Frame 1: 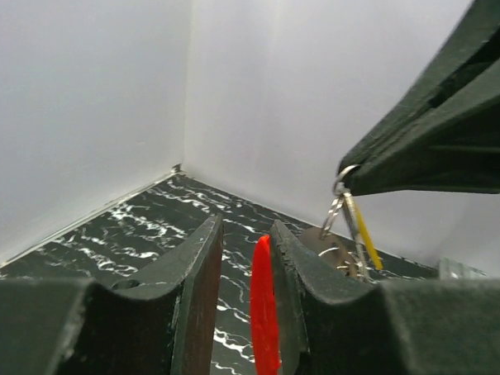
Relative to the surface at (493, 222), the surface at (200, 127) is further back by 25.5 cm.
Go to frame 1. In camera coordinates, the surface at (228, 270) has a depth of 62.9 cm.
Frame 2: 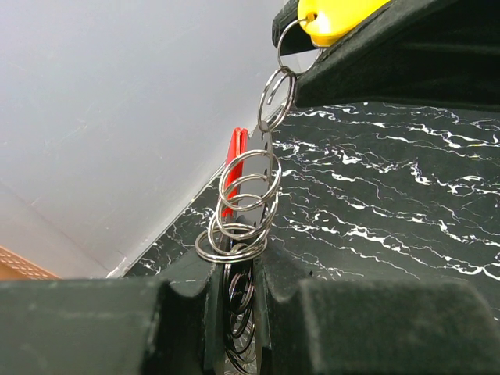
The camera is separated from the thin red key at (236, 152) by 15.2 cm.
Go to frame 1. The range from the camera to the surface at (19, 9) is 50.0 cm.
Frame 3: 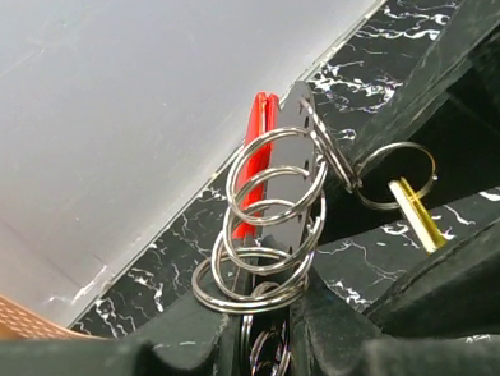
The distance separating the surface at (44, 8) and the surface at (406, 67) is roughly 49.8 cm.
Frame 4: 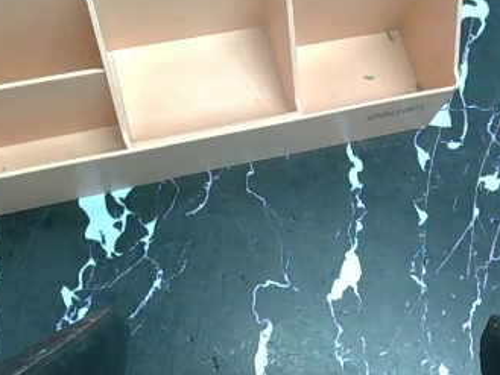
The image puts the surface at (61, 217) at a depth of 30.1 cm.
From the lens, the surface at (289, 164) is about 31.6 cm away.
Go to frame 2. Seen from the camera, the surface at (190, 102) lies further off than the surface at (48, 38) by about 21.4 cm.
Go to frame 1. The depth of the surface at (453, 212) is 70.3 cm.
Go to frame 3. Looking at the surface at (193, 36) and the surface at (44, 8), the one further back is the surface at (193, 36).
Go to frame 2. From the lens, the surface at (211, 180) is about 78.6 cm away.
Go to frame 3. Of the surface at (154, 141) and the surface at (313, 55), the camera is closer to the surface at (154, 141).
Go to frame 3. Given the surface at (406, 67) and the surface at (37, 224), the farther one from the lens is the surface at (406, 67).
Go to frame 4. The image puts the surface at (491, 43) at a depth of 35.0 cm.
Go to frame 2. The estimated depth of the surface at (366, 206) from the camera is 56.5 cm.
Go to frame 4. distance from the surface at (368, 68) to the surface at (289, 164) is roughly 7.3 cm
